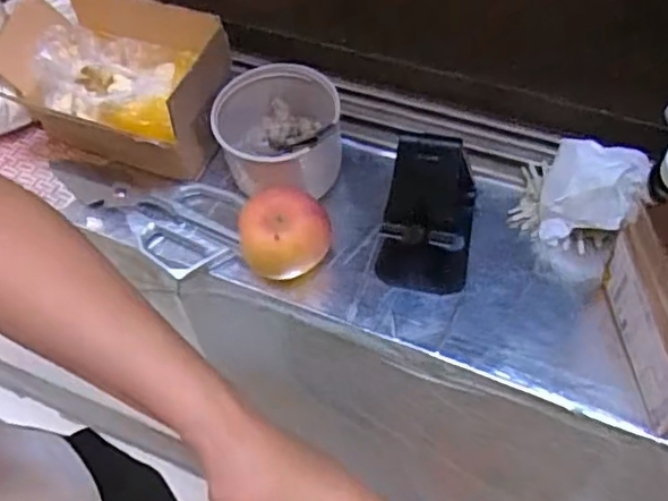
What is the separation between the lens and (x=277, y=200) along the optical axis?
54.4 centimetres

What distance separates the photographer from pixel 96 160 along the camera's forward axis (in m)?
0.679

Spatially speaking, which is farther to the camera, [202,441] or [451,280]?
[451,280]

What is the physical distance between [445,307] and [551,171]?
0.146 meters

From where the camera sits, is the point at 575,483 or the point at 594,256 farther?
the point at 575,483

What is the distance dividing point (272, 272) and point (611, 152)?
0.284m

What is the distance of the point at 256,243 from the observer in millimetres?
544

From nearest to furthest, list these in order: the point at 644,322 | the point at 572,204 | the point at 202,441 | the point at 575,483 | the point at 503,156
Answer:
the point at 202,441 < the point at 644,322 < the point at 572,204 < the point at 503,156 < the point at 575,483

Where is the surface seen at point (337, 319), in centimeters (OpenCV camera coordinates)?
(0.3, 5.5, 55.9)

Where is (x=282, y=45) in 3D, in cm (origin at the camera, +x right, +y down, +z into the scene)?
(-5.0, -19.8, 67.0)

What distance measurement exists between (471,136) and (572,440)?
545 mm

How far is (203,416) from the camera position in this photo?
328mm

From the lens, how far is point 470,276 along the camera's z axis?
57.4 cm

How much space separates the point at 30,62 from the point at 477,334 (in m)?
0.468

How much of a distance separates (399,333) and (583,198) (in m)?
0.177

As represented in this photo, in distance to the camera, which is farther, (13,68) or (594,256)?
(13,68)

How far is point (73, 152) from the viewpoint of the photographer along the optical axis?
680mm

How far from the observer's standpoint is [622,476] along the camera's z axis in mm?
938

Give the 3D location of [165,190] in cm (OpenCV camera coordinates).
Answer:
(-15.4, -5.5, 63.3)

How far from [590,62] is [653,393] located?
0.348 meters

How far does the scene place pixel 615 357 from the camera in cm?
53.2

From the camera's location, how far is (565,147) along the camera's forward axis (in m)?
0.573

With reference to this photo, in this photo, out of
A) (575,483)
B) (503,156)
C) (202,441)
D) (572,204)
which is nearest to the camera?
(202,441)
